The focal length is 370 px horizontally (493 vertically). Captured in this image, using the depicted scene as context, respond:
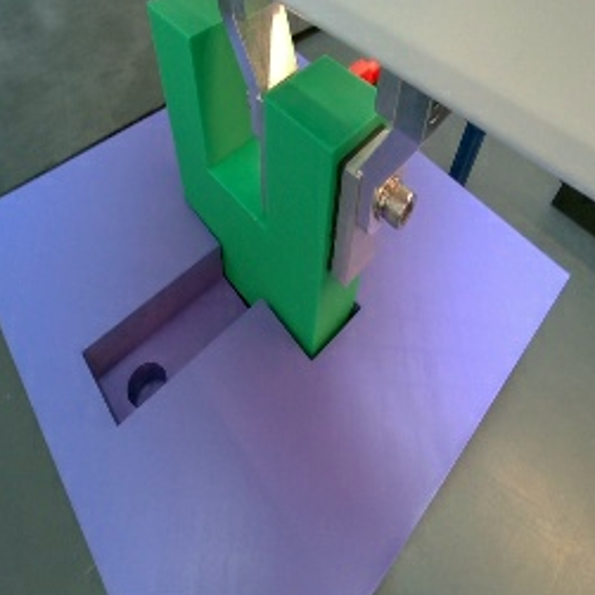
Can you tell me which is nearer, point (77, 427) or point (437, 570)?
point (77, 427)

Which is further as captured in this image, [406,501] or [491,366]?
[491,366]

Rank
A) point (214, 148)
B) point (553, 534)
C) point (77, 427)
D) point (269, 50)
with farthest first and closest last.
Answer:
point (553, 534)
point (214, 148)
point (77, 427)
point (269, 50)

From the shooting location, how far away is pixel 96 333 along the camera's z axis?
6.53 inches

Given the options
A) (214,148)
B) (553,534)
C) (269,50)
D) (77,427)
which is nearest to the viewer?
(269,50)

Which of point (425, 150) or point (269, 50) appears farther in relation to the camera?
point (425, 150)

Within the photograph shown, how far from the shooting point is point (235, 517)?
0.441 ft

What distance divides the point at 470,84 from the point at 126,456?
5.68 inches

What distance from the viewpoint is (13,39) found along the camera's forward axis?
0.265m

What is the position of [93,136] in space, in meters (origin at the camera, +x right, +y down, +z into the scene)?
(-0.165, -0.098, 0.297)

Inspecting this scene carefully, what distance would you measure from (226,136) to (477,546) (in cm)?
19.3

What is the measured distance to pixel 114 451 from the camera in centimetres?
14.2

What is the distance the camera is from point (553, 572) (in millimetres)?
181

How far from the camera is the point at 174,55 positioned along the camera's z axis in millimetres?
148

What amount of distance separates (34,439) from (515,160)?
391 mm

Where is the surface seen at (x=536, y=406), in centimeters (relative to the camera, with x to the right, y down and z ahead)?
(14.3, 4.9, 22.1)

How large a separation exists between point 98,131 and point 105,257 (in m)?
0.156

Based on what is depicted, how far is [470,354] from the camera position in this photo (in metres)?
0.172

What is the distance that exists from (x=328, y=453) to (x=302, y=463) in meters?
0.011

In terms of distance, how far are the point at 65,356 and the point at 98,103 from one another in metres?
0.204

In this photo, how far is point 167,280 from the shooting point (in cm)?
18.1

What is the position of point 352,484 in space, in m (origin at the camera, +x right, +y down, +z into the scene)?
(0.021, 0.054, 0.143)

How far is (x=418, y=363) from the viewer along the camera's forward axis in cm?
16.8
